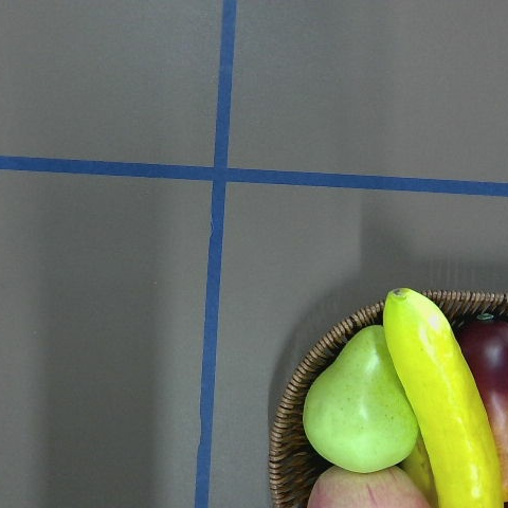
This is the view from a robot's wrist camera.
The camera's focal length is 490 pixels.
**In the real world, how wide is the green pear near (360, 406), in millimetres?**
Edge to edge, the green pear near (360, 406) spans 68 millimetres.

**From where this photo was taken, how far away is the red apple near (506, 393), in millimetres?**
From the lens, the red apple near (506, 393) is about 307 millimetres away.

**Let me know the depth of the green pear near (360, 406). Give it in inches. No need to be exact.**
The green pear near (360, 406) has a depth from the camera of 12 inches.

